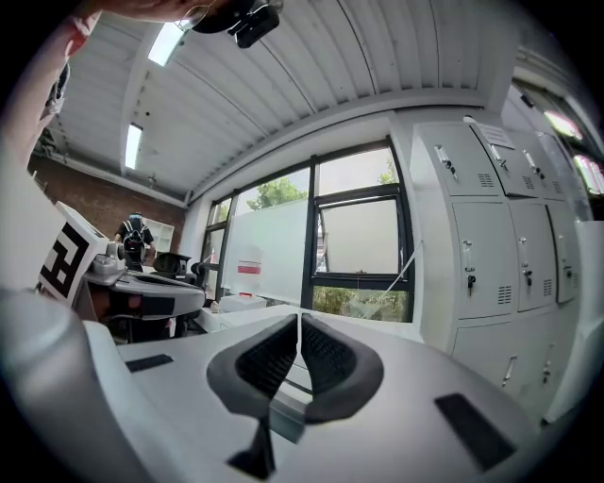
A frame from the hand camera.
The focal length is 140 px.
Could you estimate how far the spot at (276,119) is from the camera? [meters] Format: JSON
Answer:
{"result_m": 1.43}
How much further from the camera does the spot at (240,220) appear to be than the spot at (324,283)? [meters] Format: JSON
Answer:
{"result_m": 0.98}
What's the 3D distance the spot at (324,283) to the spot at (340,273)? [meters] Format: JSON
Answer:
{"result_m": 0.18}
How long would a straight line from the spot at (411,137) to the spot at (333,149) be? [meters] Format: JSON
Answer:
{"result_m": 0.91}
